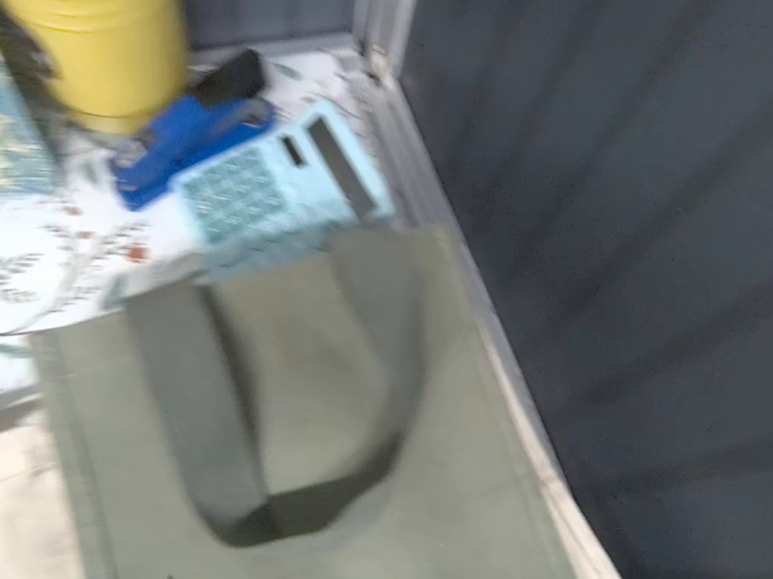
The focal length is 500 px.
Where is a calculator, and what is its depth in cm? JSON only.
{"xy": [300, 183], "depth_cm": 40.3}
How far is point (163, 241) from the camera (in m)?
0.396
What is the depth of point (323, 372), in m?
0.287
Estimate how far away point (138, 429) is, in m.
0.270
